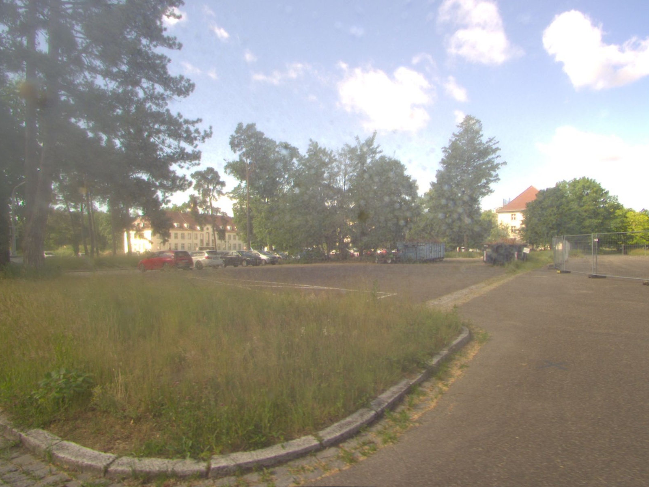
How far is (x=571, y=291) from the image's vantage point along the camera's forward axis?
1330cm

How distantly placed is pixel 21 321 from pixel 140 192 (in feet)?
66.1

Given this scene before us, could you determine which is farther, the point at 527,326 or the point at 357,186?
the point at 357,186

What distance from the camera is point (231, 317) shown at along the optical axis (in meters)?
6.13

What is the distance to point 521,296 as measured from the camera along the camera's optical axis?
1212 cm

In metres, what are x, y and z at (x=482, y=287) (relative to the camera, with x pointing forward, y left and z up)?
(15.99, -6.42, -1.70)

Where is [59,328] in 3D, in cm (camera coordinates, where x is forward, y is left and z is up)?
(562, 371, -115)

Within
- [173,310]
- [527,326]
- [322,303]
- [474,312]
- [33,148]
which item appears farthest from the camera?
[33,148]

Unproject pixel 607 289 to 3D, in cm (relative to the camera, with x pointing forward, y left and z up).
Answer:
(1390, -1000, -154)

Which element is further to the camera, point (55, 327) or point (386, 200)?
point (386, 200)

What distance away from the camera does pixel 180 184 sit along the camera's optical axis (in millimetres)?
22826

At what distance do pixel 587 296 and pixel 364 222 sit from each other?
19.8 meters

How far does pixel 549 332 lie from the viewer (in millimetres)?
7088

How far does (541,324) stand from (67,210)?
91.1 meters

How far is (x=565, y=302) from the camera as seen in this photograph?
10729 mm

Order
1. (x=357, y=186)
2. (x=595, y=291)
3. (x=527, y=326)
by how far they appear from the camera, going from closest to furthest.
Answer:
1. (x=527, y=326)
2. (x=595, y=291)
3. (x=357, y=186)

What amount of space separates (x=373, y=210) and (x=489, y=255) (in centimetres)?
926

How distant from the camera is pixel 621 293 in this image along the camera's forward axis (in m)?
12.5

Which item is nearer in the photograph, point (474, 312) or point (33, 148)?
point (474, 312)

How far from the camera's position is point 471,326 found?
7.85 meters

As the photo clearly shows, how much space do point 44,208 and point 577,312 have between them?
20628 millimetres

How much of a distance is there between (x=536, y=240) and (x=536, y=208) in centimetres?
558

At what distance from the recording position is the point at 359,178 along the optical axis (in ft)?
108
